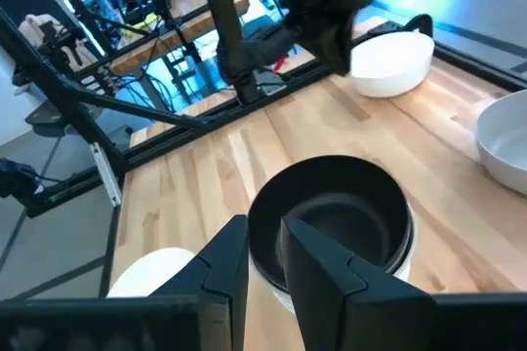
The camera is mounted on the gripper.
The left-right offset of the black bowl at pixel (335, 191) with respect to the end effector is 0.10 m right.
Ignoring sideways offset, the black bowl is ahead of the fingertips along the gripper's pointing direction by 0.25 m.
